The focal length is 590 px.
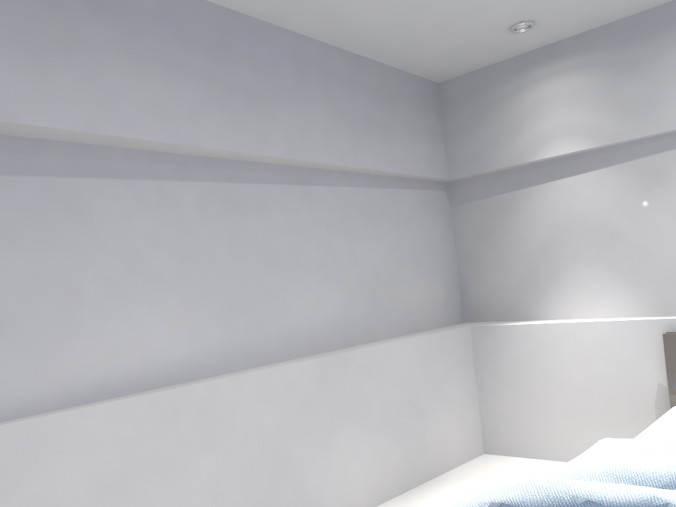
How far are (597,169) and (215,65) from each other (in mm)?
2501

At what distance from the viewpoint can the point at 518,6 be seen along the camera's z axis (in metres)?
3.31

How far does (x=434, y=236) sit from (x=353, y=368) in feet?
4.69

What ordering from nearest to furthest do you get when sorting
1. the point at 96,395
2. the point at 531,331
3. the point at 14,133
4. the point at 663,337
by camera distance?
1. the point at 14,133
2. the point at 96,395
3. the point at 663,337
4. the point at 531,331

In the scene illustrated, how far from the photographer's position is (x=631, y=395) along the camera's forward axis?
11.7ft

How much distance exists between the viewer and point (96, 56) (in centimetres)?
243

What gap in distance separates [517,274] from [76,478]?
3.10m

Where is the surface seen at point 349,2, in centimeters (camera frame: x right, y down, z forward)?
(6, -131, 307)

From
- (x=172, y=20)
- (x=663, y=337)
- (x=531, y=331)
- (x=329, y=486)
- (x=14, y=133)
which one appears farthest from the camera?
(x=531, y=331)

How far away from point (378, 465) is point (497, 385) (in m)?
1.14

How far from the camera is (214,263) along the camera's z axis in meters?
2.94

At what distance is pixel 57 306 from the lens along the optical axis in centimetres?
237

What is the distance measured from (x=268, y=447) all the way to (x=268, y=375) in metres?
0.35

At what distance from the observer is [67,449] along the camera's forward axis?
227 centimetres

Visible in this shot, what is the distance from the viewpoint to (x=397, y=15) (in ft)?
10.7

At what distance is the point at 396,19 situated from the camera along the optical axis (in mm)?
3321

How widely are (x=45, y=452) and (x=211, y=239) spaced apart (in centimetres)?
120

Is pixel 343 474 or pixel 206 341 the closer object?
pixel 206 341

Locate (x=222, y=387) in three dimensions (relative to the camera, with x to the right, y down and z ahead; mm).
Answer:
(-543, 634, 2762)

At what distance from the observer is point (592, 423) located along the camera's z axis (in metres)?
3.69

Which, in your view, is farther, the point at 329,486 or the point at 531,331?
the point at 531,331

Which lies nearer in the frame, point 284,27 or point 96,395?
point 96,395

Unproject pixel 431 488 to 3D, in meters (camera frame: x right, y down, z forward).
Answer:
(0.57, 1.43, 3.55)
